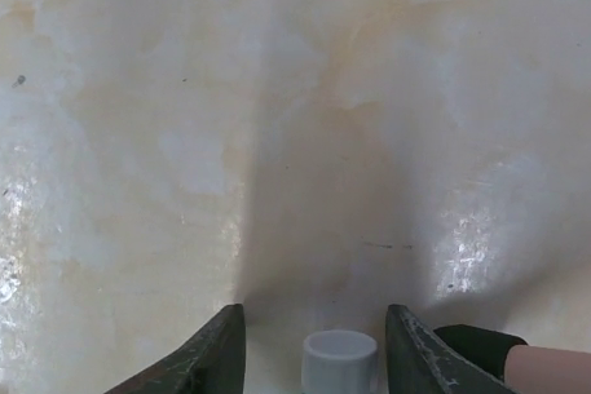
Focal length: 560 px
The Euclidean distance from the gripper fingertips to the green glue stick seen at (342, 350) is 0.013 m.
